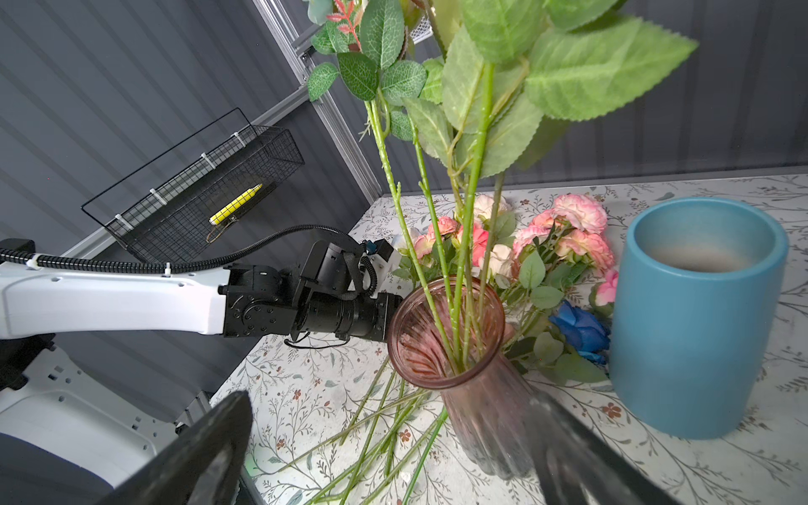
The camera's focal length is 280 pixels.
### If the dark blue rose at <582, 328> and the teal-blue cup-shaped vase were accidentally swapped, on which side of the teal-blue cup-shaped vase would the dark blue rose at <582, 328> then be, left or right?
right

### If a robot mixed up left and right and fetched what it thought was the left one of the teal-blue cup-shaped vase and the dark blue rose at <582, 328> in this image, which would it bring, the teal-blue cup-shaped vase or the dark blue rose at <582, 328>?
the teal-blue cup-shaped vase

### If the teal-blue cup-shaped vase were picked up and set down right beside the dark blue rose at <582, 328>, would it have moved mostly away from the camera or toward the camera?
away from the camera

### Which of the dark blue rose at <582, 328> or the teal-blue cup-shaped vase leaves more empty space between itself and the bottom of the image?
the teal-blue cup-shaped vase

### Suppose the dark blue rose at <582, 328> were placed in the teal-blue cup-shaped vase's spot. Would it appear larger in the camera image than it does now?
yes

